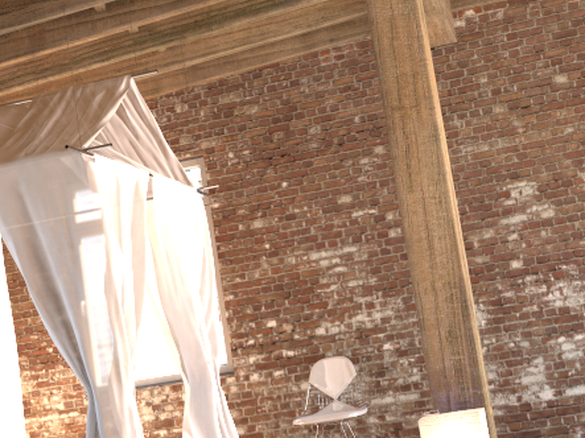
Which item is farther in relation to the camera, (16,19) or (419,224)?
(16,19)

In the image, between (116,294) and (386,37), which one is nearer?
(116,294)

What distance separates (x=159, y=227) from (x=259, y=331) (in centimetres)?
257

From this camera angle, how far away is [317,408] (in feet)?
29.8

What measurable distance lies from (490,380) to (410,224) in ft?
9.21

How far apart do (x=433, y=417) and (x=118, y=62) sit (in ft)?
14.3

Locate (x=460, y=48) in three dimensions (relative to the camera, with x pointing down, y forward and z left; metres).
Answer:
(-1.33, 9.06, -1.30)

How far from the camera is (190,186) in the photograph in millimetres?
7636

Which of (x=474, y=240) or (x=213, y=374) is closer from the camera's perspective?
(x=213, y=374)

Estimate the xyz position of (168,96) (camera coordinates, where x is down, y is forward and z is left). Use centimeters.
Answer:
(-101, 962, 103)

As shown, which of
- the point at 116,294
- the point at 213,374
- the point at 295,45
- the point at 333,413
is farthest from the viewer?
the point at 295,45

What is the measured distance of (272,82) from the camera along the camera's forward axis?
30.9 feet

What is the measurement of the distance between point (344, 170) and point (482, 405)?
132 inches

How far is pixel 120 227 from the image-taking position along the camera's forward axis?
20.3 feet

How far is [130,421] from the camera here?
584 cm

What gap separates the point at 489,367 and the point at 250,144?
8.49 ft

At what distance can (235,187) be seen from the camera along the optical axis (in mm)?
9408

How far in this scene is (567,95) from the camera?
8.82m

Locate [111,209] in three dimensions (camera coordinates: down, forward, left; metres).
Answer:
(-0.05, 6.17, 0.96)

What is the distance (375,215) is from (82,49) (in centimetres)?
258

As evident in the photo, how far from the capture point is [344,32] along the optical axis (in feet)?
30.3

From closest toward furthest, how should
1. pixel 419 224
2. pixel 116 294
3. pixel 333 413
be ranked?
pixel 116 294, pixel 419 224, pixel 333 413

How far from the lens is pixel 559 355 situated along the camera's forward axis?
8.67 meters
